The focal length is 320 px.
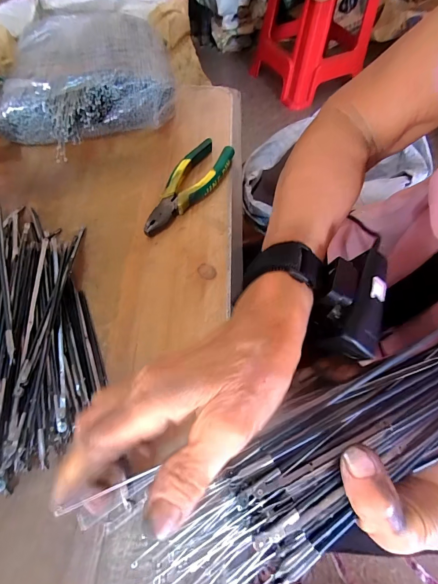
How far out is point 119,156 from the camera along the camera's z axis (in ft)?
1.34

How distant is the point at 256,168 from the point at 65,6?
0.45 meters

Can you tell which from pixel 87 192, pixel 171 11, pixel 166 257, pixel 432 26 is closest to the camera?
pixel 432 26

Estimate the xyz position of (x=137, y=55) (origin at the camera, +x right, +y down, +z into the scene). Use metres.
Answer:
(-0.104, -0.301, 0.397)

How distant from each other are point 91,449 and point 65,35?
52.2 cm

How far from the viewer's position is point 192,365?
16.5 cm

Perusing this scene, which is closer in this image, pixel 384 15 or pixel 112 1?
pixel 112 1

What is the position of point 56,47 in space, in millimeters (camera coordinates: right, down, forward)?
(-219, -329, 414)

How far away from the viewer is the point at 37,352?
0.863 ft

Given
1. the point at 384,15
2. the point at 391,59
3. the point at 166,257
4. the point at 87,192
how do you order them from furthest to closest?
1. the point at 384,15
2. the point at 87,192
3. the point at 166,257
4. the point at 391,59

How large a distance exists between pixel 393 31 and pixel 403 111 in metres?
1.98

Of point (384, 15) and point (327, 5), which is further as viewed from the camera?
point (384, 15)

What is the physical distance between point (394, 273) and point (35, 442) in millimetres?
327

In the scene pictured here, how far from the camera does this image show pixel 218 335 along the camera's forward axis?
18.2cm

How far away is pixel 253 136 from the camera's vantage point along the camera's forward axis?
133.7 cm

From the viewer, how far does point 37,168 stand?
0.40 metres

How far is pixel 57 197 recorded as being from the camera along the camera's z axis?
0.38 meters

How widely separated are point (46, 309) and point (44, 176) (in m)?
0.20

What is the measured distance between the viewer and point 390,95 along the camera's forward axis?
23.9cm

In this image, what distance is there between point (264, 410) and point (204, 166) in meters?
0.34

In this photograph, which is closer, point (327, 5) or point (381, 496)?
point (381, 496)

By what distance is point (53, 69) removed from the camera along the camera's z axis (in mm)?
384

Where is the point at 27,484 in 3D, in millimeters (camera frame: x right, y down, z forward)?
(-144, 144, 242)
